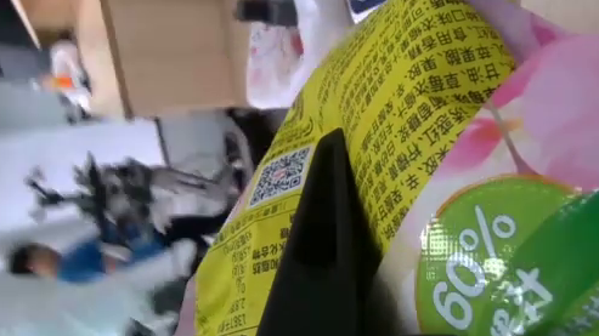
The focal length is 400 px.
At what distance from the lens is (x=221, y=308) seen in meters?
0.118

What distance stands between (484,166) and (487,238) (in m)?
0.012

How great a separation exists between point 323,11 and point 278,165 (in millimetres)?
434

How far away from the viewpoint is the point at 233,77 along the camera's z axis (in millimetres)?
988

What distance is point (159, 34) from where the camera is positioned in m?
0.899

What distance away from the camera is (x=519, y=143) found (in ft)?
0.197

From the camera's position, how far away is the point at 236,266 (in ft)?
0.391

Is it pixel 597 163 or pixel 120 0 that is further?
pixel 120 0

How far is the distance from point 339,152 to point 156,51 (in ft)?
2.947

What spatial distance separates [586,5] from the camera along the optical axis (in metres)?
0.308

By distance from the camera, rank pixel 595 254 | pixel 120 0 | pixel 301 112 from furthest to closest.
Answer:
pixel 120 0, pixel 301 112, pixel 595 254

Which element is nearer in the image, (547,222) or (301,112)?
(547,222)

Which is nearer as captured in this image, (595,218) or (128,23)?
(595,218)

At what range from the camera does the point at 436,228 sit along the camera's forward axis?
6.7 centimetres

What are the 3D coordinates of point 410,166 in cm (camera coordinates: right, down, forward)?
(2.3, 0.0, 8.1)

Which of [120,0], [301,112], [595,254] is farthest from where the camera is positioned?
[120,0]

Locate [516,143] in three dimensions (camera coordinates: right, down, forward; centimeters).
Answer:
(3.5, -0.4, 6.0)

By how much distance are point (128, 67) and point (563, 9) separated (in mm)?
823

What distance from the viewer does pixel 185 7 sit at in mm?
910

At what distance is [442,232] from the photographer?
0.066 metres

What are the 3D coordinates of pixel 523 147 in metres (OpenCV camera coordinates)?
(0.035, -0.003, 0.059)

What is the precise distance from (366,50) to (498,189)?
2.37 inches
